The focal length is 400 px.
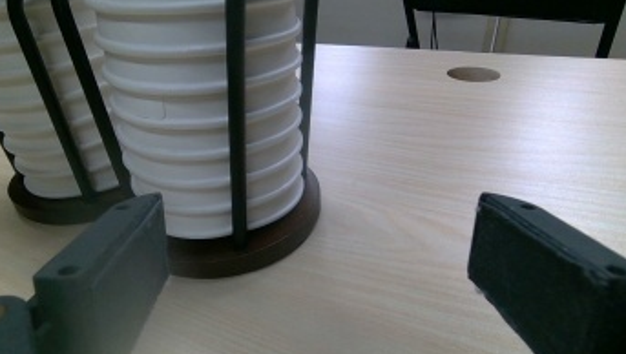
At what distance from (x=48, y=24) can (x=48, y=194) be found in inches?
3.70

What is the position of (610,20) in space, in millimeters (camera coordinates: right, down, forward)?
(558, -293, 795)

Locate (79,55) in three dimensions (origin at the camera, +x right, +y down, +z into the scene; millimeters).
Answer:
(-96, -50, 158)

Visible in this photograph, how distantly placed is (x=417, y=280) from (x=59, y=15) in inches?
7.17

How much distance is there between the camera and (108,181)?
21.7 cm

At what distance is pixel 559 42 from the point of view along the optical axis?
1406mm

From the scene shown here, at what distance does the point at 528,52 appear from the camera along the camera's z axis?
1.457 m

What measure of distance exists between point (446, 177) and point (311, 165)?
8.4 centimetres

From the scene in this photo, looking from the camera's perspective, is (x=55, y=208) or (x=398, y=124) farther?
(x=398, y=124)

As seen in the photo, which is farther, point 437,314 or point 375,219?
point 375,219

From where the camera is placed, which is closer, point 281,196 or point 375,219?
point 281,196

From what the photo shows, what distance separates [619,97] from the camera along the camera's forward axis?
13.36 inches

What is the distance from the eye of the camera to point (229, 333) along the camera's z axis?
0.500ft

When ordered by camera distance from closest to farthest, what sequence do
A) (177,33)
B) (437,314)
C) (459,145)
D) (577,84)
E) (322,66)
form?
1. (177,33)
2. (437,314)
3. (459,145)
4. (577,84)
5. (322,66)

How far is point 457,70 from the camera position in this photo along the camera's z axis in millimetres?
421

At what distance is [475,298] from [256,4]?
14.1 cm

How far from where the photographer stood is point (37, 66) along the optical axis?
17.1 centimetres

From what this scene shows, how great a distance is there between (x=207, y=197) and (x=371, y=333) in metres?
0.085

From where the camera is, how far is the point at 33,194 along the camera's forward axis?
0.722 feet

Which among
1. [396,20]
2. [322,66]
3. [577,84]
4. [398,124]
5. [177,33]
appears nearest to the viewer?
[177,33]

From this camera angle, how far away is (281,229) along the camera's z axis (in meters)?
0.187

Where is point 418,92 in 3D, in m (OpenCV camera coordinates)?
(0.095, -0.077, 0.370)

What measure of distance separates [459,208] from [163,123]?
15.6 centimetres
